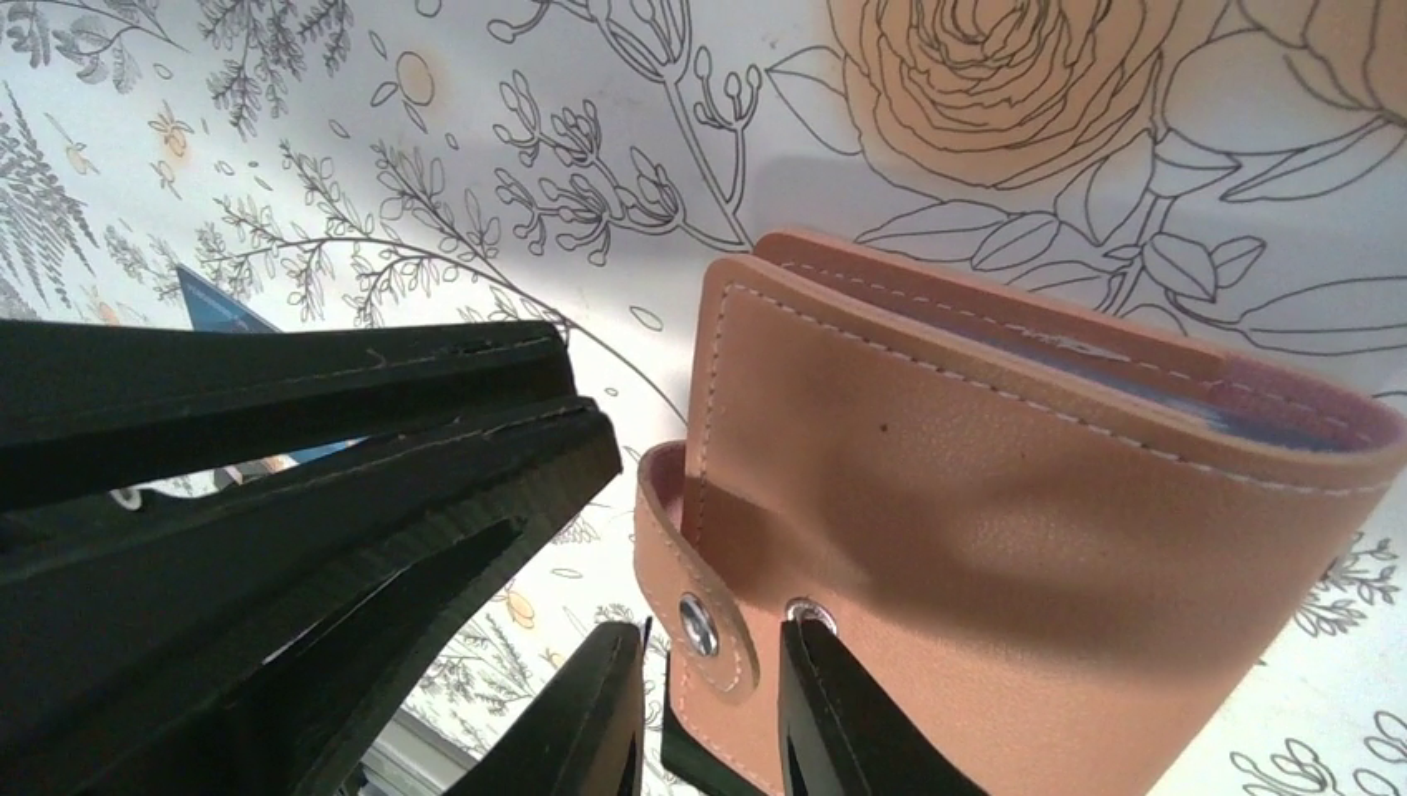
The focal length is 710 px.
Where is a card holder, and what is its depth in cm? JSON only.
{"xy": [1052, 493], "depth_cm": 7.6}
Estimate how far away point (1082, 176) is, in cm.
7.9
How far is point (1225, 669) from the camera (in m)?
0.08
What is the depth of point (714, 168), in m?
0.10
